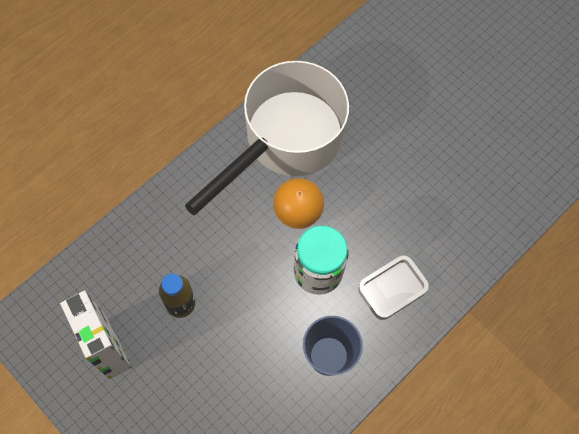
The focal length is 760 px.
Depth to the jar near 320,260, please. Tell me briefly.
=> Approximately 112.0 cm.
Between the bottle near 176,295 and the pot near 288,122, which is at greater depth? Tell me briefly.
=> The pot is more distant.
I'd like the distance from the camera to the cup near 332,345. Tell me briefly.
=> Its depth is about 118.5 cm.
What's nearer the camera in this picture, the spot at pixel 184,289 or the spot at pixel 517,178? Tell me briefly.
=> The spot at pixel 184,289 sits closer.
